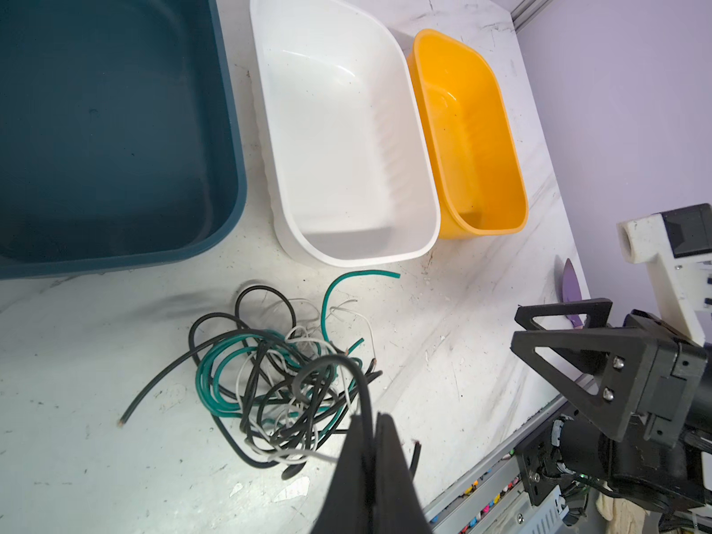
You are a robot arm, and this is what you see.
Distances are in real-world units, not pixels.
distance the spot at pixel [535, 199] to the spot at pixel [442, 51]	30.3 centimetres.
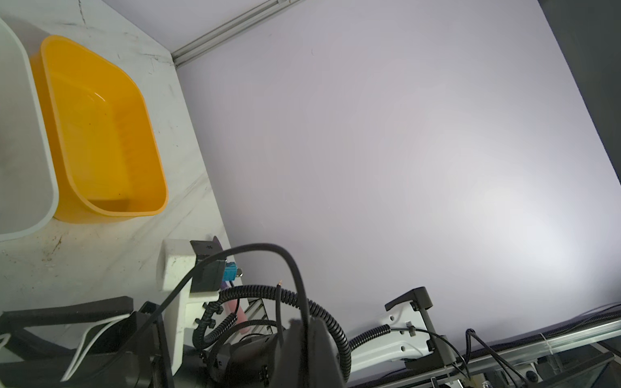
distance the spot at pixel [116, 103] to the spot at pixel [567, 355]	108.4 centimetres.
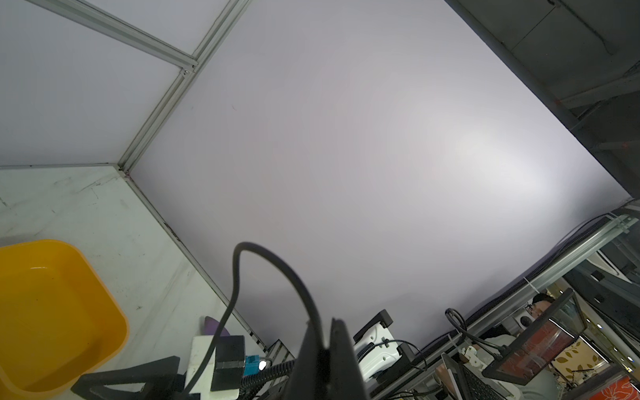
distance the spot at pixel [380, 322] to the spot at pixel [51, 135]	84.9 centimetres.
